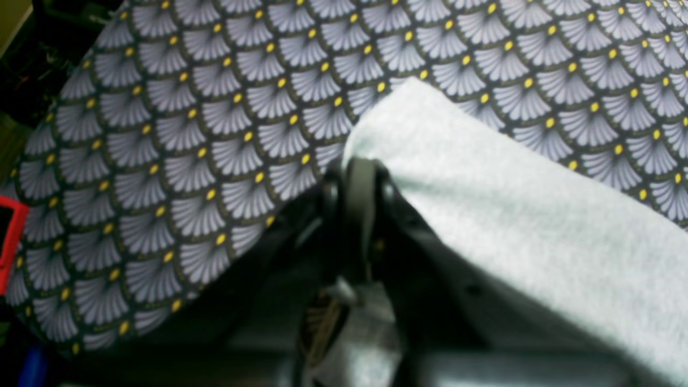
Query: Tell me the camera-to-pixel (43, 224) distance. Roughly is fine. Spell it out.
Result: Six inches.
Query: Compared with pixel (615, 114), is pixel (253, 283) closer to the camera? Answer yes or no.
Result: Yes.
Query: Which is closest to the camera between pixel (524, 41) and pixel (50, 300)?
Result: Pixel (50, 300).
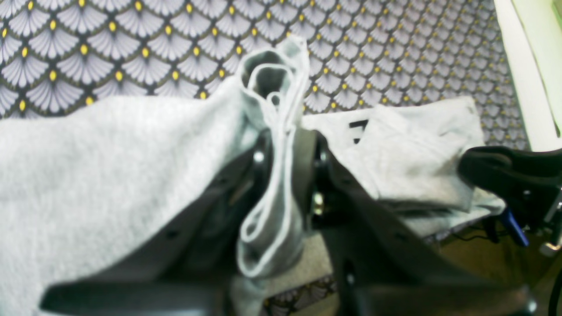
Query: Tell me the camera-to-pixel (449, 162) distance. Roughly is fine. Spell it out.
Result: Ten inches.
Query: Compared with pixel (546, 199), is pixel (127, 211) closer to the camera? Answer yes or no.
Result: Yes.
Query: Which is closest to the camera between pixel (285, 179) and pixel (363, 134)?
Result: Pixel (285, 179).
